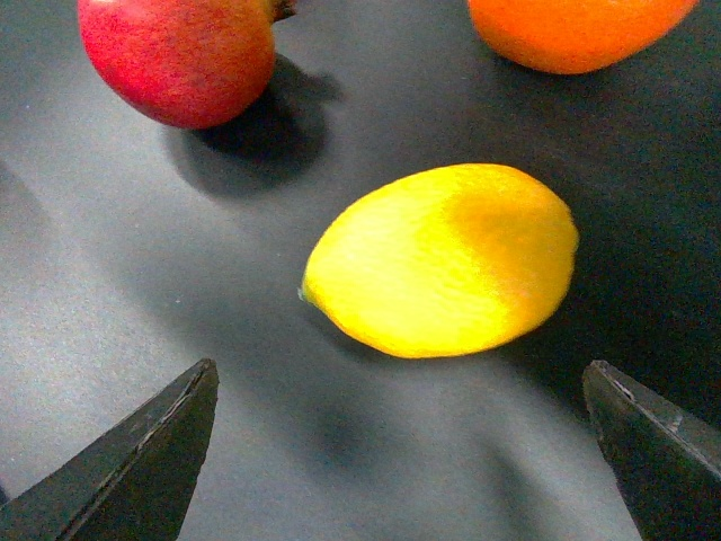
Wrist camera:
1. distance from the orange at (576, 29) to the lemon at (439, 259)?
approx. 10.5 centimeters
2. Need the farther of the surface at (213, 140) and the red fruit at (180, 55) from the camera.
the surface at (213, 140)
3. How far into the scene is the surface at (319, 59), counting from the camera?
approx. 21.5 centimeters
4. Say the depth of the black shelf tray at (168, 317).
approx. 18.8 centimeters
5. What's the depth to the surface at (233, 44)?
approx. 16.8 centimeters
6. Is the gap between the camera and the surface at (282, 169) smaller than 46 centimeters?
yes
